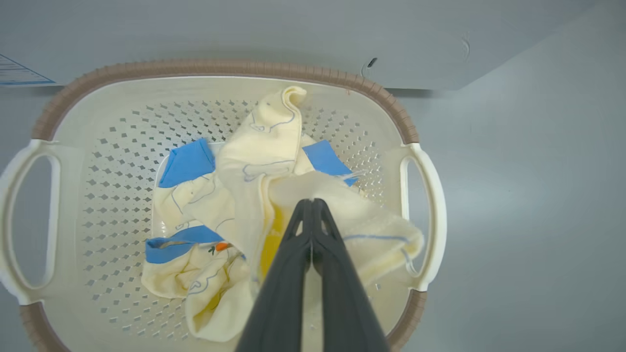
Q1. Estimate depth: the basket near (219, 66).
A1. Around 19.2 cm.

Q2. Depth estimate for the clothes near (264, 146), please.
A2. Around 21.1 cm.

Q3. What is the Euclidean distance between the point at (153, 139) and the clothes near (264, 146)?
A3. Around 13.4 cm.

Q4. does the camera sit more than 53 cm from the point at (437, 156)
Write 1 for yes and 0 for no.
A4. 0

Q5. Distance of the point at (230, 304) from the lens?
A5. Around 21.1 cm.

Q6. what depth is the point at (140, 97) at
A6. Around 19.7 cm.

